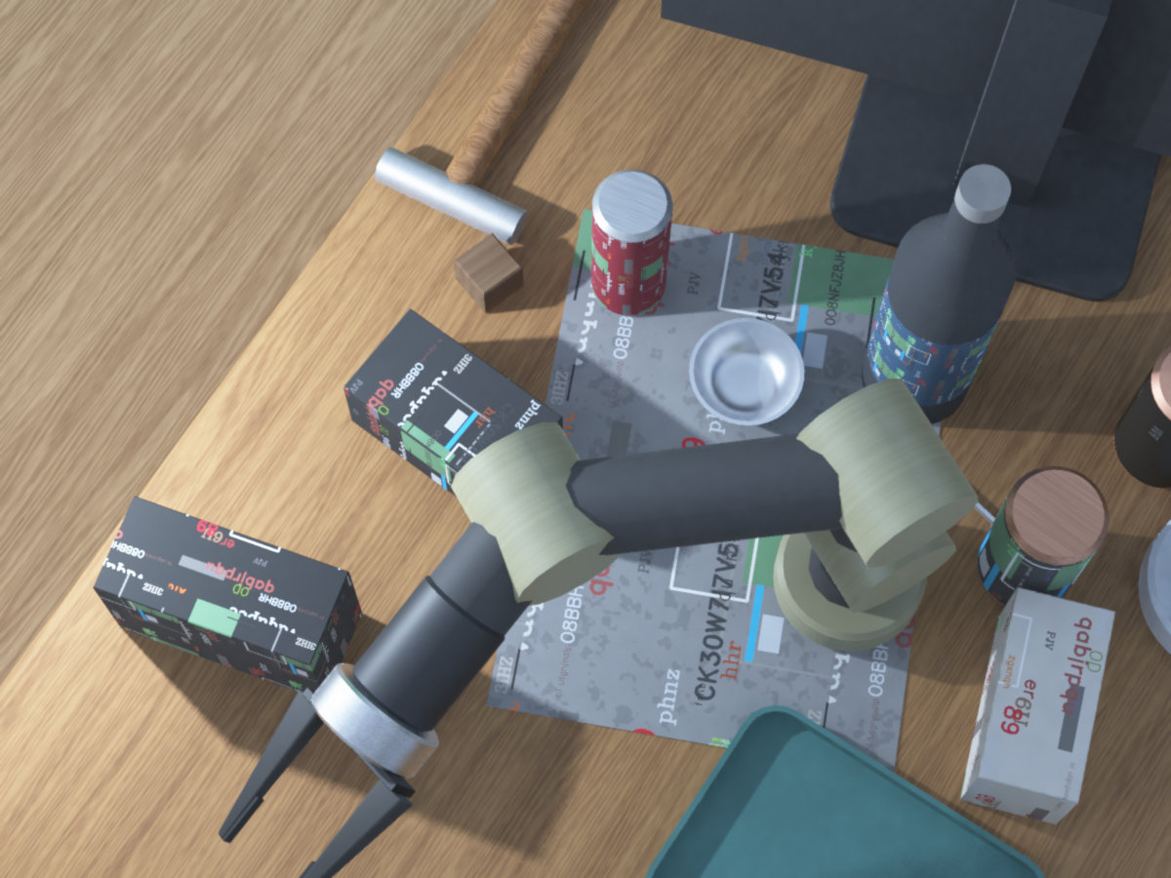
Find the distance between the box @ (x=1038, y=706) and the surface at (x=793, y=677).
distance from the box @ (x=1038, y=706) to the surface at (x=793, y=677) is roughly 17 cm
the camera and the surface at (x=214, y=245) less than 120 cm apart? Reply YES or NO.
NO.
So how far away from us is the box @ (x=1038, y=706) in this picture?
Relative to the camera, the box @ (x=1038, y=706) sits at a depth of 150 cm.
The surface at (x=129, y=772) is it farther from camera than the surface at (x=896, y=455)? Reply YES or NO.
YES.
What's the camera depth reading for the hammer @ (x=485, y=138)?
Relative to the camera, the hammer @ (x=485, y=138) sits at a depth of 169 cm.
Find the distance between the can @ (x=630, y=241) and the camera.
From where the picture was taken, the can @ (x=630, y=241) is about 155 cm away.
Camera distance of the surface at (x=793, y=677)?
From where the picture was taken, the surface at (x=793, y=677) is about 158 cm away.
